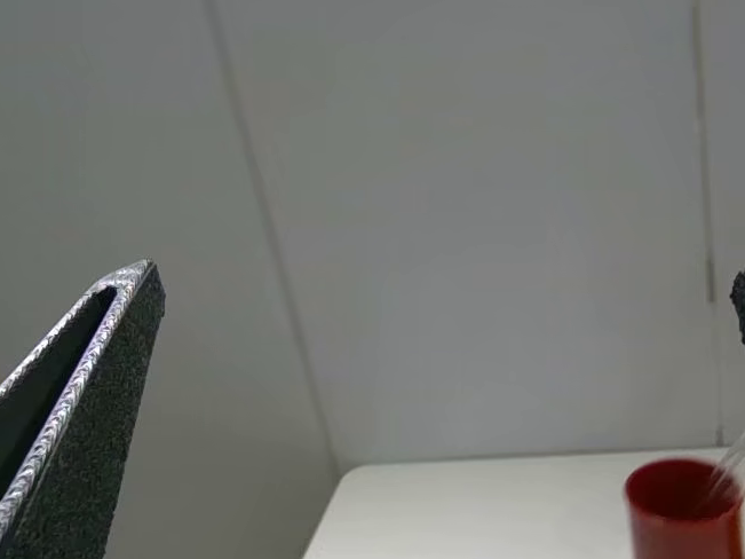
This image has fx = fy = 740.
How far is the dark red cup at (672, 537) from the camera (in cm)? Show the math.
Physical span ≈ 7.2 cm
Edges: (631, 538), (740, 536)
Span in the image = √((740 - 631)² + (538 - 536)²) = 109 px
Depth = focal length × physical span / span in the image = 740 × 7.2 / 109 = 48.9 cm
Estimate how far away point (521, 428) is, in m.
0.765
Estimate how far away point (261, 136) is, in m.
0.713
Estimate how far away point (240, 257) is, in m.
0.771
